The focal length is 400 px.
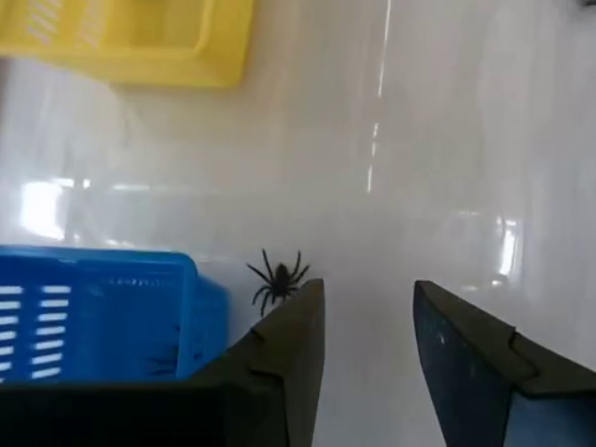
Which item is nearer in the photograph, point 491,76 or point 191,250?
point 491,76

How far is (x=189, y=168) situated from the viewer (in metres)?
0.228

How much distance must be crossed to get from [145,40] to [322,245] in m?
0.160

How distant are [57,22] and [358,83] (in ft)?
0.527

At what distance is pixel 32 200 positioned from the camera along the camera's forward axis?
254mm

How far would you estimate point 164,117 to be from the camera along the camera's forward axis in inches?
9.32

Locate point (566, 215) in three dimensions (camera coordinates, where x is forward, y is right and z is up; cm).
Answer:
(17.0, 12.1, 0.4)

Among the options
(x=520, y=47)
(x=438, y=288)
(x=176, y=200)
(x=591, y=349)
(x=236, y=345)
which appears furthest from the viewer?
(x=176, y=200)

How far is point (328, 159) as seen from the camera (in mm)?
206

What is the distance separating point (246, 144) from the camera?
220 mm

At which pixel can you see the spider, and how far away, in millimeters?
(278,278), 204 millimeters

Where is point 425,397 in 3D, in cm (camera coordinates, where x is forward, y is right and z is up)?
(17.8, 5.8, -8.0)

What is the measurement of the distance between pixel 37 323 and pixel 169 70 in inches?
5.57

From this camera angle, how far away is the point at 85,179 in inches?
9.68

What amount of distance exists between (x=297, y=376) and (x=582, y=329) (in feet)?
0.521

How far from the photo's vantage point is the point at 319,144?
0.684 feet

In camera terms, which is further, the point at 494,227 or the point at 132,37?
the point at 132,37

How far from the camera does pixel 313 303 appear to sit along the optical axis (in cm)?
8.9
